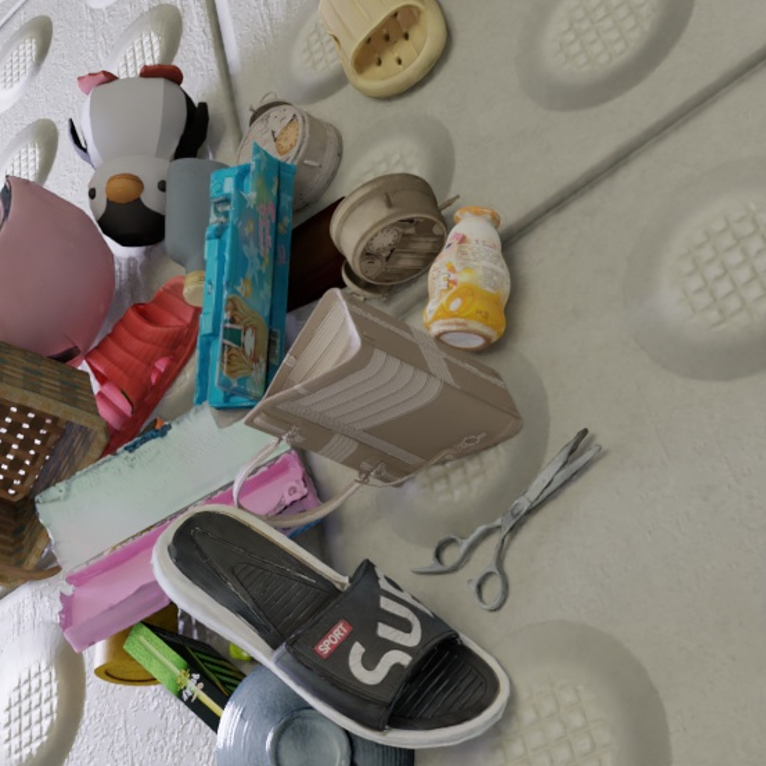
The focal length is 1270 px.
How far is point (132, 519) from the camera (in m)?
1.027
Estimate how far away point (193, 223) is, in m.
1.246
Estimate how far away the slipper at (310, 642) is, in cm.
86.2
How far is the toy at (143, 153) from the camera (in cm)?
138.6
